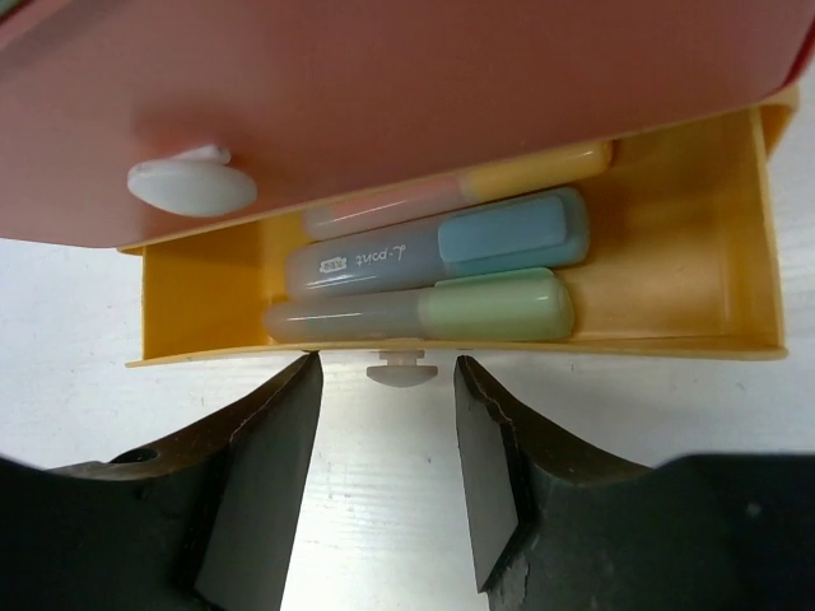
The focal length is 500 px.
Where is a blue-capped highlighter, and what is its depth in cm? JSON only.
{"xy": [438, 255], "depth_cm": 15.9}
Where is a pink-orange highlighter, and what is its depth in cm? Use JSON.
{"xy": [457, 191], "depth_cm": 15.1}
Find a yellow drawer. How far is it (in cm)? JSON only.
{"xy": [689, 191], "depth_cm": 13.8}
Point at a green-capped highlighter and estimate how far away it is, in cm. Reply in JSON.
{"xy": [419, 316], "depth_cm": 15.9}
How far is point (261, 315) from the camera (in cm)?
21.7
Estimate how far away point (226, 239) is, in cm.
20.3
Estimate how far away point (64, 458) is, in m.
0.319
